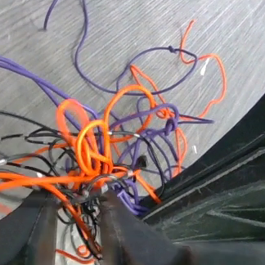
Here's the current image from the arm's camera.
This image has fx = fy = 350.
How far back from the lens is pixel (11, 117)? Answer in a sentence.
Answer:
The depth is 7.9 inches.
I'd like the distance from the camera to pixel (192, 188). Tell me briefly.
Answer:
6.3 inches from the camera.
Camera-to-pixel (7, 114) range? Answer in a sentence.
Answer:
It's roughly 7.8 inches from the lens.
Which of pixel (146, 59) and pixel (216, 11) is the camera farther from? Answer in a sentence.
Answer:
Pixel (216, 11) is deeper.
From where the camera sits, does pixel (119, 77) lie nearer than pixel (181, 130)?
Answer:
yes
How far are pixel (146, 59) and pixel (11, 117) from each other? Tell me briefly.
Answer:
Just about 5.7 inches.
